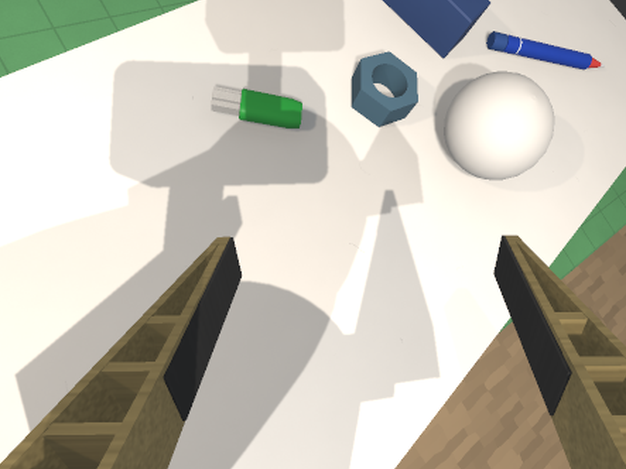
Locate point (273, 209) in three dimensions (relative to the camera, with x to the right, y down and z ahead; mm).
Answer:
(-20, -14, 233)

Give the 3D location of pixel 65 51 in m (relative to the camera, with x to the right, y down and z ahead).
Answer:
(-0.126, -0.096, 0.233)

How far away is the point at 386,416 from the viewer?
0.215 meters

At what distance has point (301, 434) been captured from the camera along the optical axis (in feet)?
0.672

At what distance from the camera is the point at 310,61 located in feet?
0.866

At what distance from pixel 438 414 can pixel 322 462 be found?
88.4 centimetres

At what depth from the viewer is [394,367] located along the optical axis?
22.2 cm

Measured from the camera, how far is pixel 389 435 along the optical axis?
0.697 feet

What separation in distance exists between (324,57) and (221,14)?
6.6 cm

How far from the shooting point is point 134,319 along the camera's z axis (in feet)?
0.672

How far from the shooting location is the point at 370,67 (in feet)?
0.814

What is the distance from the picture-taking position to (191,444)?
7.70 inches
